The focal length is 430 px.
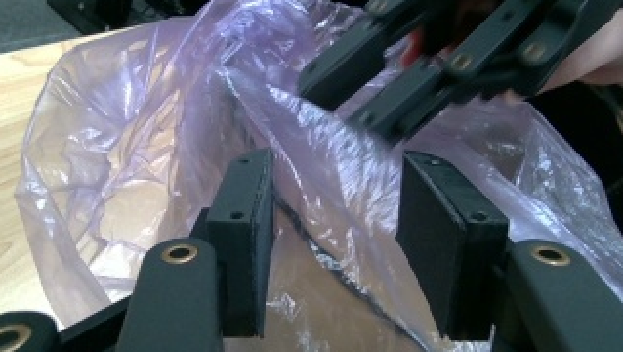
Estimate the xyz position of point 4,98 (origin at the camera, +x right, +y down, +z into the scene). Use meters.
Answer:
(-0.286, -0.072, 0.382)

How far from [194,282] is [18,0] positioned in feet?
5.946

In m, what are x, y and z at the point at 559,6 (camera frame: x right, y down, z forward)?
(0.080, -0.055, 0.136)

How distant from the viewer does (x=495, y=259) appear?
2.95 inches

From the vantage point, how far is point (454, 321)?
0.261 feet

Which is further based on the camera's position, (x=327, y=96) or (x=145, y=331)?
(x=327, y=96)

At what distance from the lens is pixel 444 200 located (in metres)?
0.081

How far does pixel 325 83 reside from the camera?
15.4cm

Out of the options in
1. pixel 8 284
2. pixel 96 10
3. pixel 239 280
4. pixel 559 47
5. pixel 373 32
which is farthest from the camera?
pixel 96 10

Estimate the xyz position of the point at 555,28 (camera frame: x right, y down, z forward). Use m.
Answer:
(0.079, -0.048, 0.137)

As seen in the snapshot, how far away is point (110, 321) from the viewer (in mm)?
67

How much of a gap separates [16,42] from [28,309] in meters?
1.369

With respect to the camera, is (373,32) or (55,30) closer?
(373,32)

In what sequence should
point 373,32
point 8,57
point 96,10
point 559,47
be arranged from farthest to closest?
point 96,10 → point 8,57 → point 373,32 → point 559,47

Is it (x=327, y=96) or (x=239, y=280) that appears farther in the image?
(x=327, y=96)

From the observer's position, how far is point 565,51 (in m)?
0.137

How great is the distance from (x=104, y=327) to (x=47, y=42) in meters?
1.630

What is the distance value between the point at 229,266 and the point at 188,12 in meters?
1.664

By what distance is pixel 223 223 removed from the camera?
74 millimetres

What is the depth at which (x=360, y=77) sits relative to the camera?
0.167m

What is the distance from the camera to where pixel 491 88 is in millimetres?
145

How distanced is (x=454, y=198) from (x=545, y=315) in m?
0.027

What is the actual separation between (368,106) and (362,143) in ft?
0.048
